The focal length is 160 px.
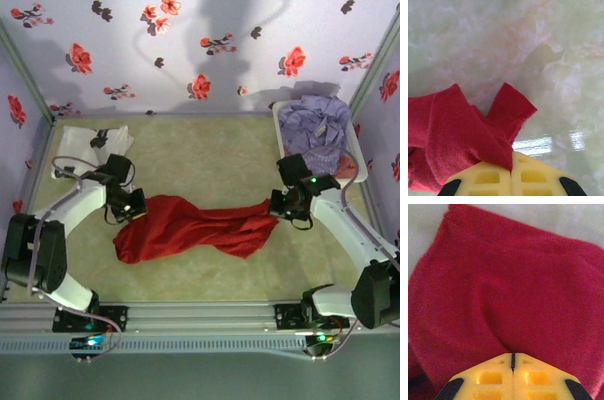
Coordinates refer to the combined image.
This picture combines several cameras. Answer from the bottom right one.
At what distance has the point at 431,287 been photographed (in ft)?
0.338

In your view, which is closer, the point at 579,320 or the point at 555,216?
the point at 579,320

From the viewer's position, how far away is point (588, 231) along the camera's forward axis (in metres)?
0.141

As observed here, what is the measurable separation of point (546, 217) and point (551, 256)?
3.9 cm

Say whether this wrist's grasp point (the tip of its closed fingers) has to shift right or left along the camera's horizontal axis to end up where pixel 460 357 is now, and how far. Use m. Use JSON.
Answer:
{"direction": "left", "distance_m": 0.032}

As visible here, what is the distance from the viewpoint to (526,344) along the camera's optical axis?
0.332 ft

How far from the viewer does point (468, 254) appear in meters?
0.108

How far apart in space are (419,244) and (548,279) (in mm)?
89

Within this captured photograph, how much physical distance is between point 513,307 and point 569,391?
0.061 metres

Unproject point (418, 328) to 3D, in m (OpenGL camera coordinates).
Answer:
(-0.053, -0.016, -0.099)

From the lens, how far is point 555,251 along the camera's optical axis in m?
0.116

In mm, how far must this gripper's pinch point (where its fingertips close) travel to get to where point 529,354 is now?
12

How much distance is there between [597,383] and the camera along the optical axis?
0.103m

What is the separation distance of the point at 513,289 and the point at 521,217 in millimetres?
56

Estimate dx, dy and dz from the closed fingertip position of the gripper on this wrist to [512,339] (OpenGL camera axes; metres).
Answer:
(0.000, 0.006, -0.007)

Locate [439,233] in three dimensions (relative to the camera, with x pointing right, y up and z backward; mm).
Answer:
(-43, 45, -105)

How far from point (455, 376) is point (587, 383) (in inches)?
3.34

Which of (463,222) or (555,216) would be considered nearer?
(463,222)

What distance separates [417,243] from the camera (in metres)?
0.105

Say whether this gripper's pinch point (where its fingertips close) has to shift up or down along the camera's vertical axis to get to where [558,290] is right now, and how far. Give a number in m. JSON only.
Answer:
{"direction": "up", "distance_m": 0.037}

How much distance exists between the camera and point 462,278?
0.108 m

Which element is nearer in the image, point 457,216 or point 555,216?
point 457,216

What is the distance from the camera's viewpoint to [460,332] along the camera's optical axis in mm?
101

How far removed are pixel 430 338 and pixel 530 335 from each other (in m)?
0.062

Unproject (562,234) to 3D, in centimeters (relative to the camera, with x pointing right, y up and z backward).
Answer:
(4.8, 5.8, -13.4)
